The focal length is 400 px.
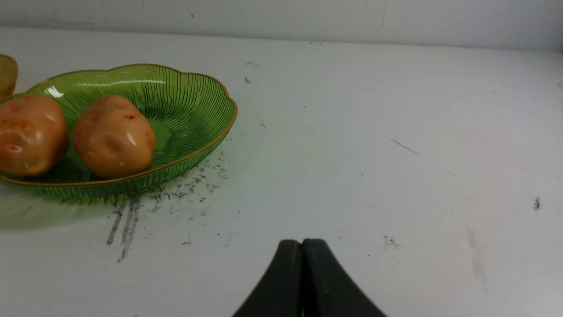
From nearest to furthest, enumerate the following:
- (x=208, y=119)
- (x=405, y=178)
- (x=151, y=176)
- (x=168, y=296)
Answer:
(x=168, y=296) < (x=151, y=176) < (x=405, y=178) < (x=208, y=119)

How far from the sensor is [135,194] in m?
0.361

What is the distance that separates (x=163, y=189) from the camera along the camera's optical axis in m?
0.369

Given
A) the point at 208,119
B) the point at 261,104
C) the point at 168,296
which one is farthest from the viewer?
the point at 261,104

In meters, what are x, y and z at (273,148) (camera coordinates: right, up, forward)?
(-0.018, 0.019, 0.432)

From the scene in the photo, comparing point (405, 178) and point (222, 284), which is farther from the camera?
point (405, 178)

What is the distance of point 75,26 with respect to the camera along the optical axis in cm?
74.3

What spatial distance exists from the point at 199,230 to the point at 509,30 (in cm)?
66.0

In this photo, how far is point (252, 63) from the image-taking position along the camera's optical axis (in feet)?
2.069

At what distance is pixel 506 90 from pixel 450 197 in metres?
0.292

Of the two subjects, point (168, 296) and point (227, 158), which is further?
point (227, 158)

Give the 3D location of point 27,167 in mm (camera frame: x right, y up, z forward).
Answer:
(-225, -1, 343)

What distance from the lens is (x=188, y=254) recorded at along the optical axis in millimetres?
305

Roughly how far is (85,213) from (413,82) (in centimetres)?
46.1

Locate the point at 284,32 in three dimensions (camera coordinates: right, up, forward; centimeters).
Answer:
(-1.0, 24.3, 72.8)

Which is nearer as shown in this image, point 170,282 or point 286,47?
point 170,282

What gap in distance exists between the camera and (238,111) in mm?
499

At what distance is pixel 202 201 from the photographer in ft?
1.168

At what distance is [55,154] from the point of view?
36.4cm

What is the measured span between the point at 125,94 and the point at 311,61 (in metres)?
0.294

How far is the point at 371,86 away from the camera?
0.571 m

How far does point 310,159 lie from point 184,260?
17.2cm

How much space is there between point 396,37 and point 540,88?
25.4 cm
